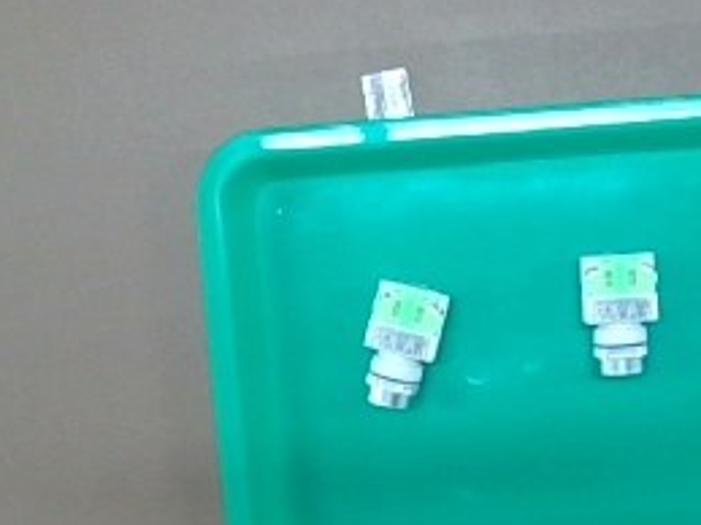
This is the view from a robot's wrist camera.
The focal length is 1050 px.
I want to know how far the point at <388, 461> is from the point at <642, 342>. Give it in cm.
~15.0 cm
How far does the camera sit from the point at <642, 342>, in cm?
51.8 cm, roughly.
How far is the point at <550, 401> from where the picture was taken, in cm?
Somewhere near 54.9 cm.
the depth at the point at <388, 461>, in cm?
56.1 cm, roughly.
